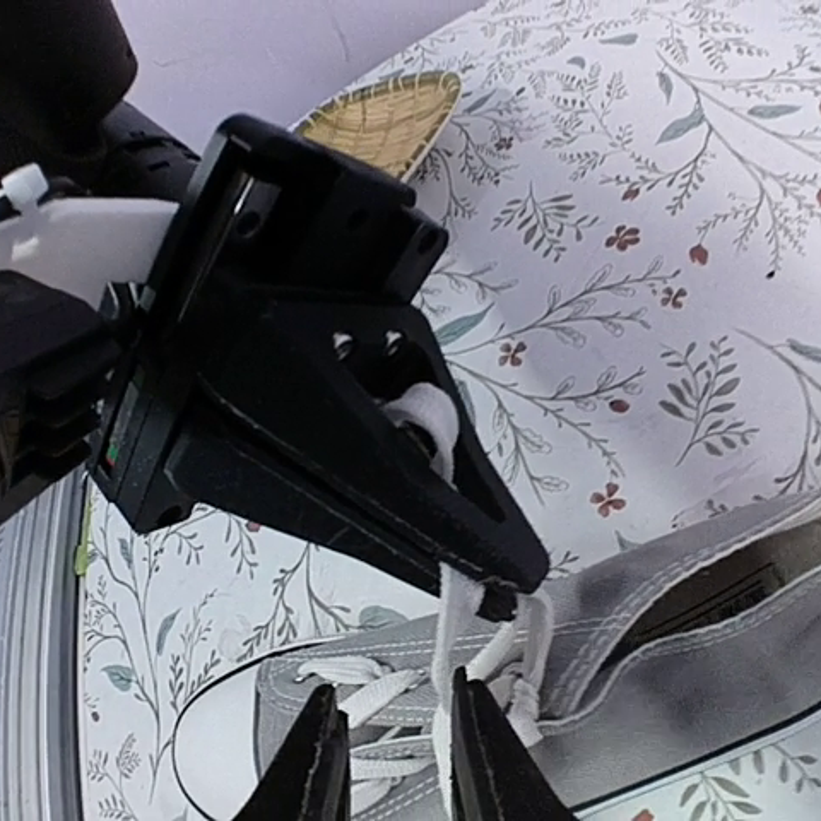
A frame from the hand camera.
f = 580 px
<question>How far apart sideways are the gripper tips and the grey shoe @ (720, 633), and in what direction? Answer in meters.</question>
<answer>0.078 meters to the right.</answer>
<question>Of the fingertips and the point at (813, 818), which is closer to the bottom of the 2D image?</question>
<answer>The point at (813, 818).</answer>
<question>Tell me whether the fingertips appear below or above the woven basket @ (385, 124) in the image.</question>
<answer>Below.</answer>
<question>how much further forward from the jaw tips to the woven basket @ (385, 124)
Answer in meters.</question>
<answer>Around 0.395 meters.</answer>
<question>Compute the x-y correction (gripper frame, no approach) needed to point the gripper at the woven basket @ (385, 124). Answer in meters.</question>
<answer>0.004 meters to the left and 0.108 meters up.</answer>
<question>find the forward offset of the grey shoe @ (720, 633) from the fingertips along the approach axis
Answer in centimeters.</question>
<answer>Around 2.1 centimeters.</answer>
